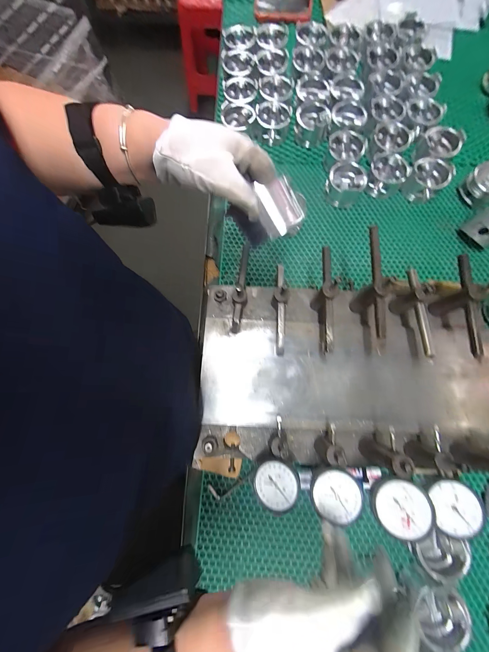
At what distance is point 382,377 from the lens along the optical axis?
0.33 meters

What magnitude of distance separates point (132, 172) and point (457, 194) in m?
0.70

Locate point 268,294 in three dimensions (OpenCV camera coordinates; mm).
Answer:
(37, -50, 369)

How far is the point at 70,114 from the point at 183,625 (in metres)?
0.46

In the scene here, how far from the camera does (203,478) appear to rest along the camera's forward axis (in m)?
0.42

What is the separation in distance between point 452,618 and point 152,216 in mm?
710

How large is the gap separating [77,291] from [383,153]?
26.20 inches

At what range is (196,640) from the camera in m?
0.17

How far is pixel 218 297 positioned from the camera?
361 millimetres

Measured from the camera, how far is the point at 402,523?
0.757 ft

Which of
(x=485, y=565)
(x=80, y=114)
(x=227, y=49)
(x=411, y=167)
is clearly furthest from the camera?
(x=227, y=49)

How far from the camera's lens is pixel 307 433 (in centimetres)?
32.0

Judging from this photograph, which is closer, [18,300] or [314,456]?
[18,300]

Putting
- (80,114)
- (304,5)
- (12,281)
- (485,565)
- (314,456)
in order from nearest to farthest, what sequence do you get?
1. (12,281)
2. (80,114)
3. (314,456)
4. (485,565)
5. (304,5)

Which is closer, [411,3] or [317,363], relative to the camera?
[317,363]

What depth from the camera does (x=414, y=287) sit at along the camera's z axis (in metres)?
0.32

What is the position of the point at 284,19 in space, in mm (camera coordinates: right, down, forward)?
(112, -858, 656)

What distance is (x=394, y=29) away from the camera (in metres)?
0.61

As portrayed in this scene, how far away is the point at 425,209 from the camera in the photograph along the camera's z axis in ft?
1.78

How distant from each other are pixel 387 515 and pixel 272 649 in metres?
0.15

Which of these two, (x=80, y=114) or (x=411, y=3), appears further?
(x=411, y=3)

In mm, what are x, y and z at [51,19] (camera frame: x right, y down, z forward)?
(-813, -1294, 988)

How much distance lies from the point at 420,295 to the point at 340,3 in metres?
0.99
